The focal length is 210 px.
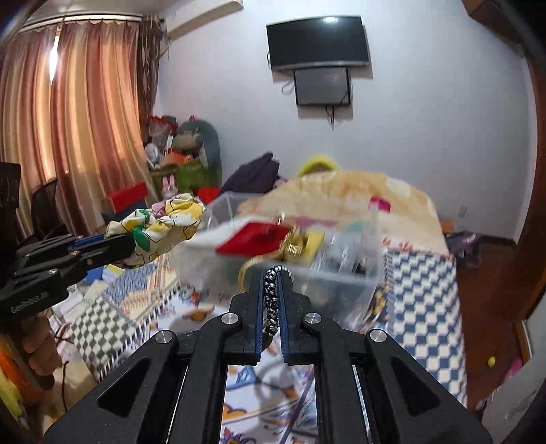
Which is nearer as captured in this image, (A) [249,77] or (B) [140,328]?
(B) [140,328]

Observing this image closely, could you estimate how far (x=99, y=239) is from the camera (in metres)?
0.132

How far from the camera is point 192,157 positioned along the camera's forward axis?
67.06 inches

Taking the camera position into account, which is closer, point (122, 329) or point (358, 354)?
point (358, 354)

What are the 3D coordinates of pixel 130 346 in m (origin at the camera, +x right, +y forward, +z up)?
(-0.168, 0.189, -0.147)

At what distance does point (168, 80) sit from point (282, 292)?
243.7cm

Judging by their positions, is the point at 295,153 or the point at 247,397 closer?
the point at 247,397

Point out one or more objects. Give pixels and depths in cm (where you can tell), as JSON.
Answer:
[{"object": "patterned counter", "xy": [423, 301], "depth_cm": 19.6}, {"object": "clear plastic bin", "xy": [345, 280]}, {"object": "black-and-white braided cord", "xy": [273, 301]}]

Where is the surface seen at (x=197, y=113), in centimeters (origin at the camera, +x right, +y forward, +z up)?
(-66.7, 173.4, 107.6)

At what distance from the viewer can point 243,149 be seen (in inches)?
68.76

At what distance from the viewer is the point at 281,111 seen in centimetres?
147.1

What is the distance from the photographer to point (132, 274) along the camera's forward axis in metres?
0.316

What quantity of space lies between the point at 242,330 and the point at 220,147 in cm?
195.0

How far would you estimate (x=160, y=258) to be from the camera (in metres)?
0.353

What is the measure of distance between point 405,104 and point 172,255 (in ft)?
5.371

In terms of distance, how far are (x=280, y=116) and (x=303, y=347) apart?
5.554ft

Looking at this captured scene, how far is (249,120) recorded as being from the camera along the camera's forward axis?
1601mm

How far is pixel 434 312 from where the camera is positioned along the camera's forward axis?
0.177 meters
